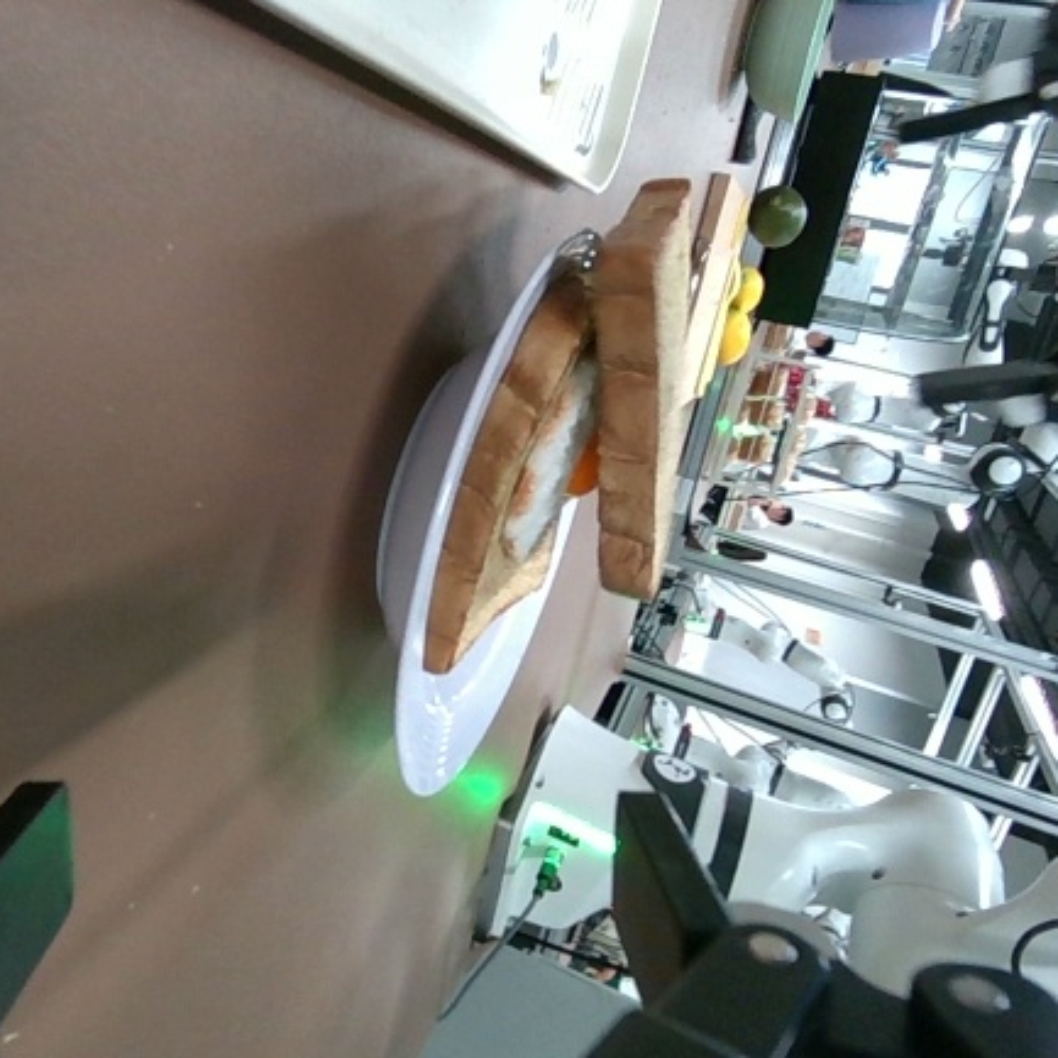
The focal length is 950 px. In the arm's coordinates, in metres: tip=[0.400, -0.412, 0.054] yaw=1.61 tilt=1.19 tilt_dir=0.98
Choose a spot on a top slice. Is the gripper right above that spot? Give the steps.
Top slice: pixel (646, 384)
Where the gripper would land: (62, 716)
Gap right in the picture ≈ 0.184 m
Gap up in the picture ≈ -0.010 m, after correcting for the viewing angle (in raw pixels, the point is above the landing spot)
Picture right, in the arm's axes = (cos(yaw), sin(yaw)) = (cos(1.61), sin(1.61)) = (-0.039, 0.999)
Picture up, in the arm's axes = (-sin(yaw), cos(yaw)) = (-0.999, -0.039)
Move = gap right × picture right + gap up × picture up = 0.184 × (-0.039, 0.999) + (-0.010) × (-0.999, -0.039) = (0.003, 0.184) m
New position = tip + move = (0.400, -0.412) + (0.003, 0.184) = (0.403, -0.228) m
Length of the move = √(0.003² + 0.184²) = 0.184 m
Lined up (within 0.02 m)? 0.184 ≥ 0.02, so no
